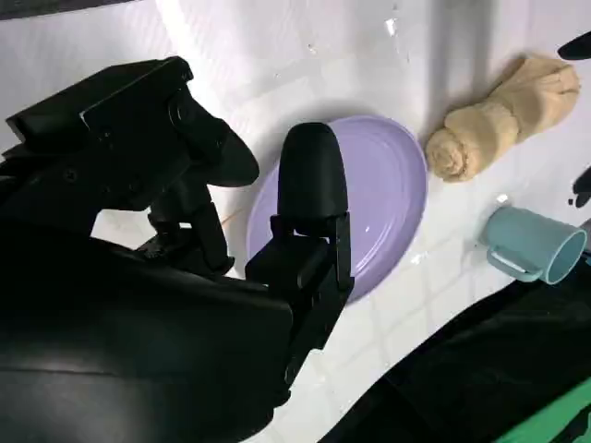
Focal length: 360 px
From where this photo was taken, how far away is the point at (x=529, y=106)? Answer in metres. Somewhere near 0.353 metres.
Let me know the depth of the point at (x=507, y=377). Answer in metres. It's roughly 0.752 metres from the lens.
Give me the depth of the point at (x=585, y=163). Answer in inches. Around 22.7 inches.
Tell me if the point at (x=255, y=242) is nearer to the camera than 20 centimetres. no
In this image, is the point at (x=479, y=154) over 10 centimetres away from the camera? yes
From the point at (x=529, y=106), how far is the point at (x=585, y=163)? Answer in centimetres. Somewhere around 32.8 centimetres.
